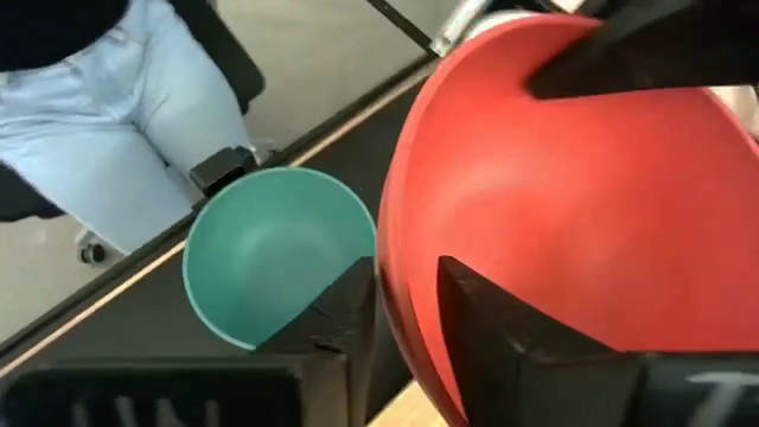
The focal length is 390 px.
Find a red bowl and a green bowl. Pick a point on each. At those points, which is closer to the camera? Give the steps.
Red bowl: at (586, 195), depth ≈ 16.6 cm
Green bowl: at (282, 230), depth ≈ 36.3 cm
Comparison: 16.6 < 36.3
Answer: red bowl
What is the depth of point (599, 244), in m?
0.165
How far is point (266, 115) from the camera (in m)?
1.444
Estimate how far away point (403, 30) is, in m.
1.678
